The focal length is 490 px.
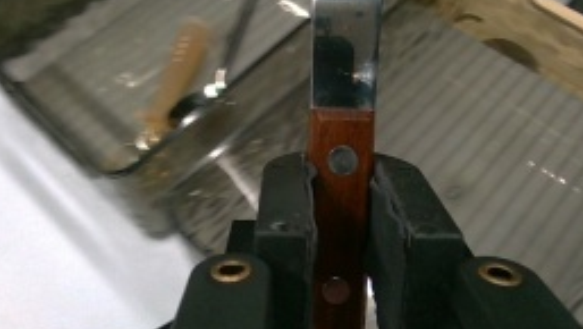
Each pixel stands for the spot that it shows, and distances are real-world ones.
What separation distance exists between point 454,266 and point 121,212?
230mm

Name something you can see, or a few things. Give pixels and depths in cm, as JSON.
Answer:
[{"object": "knife", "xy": [350, 21], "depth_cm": 8.0}]

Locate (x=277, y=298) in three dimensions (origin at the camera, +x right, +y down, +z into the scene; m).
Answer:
(-0.002, 0.019, 0.070)

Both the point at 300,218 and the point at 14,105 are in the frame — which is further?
the point at 14,105

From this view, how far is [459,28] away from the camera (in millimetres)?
337

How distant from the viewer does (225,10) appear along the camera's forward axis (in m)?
0.343

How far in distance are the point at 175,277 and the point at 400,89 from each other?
0.573 ft

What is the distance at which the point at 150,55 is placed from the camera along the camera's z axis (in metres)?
0.323

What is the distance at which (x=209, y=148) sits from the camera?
237mm

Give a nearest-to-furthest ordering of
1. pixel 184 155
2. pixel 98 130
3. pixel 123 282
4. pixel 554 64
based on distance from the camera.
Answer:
pixel 184 155 → pixel 123 282 → pixel 98 130 → pixel 554 64

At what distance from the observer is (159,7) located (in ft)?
1.132

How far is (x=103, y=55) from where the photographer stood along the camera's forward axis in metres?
0.323

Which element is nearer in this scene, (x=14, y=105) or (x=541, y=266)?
(x=541, y=266)

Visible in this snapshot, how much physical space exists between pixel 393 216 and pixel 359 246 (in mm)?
15

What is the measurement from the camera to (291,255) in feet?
0.228

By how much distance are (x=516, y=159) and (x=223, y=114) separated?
0.568 feet

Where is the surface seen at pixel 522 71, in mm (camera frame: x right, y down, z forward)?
(149, -60, 318)

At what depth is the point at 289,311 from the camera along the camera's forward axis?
2.78 inches
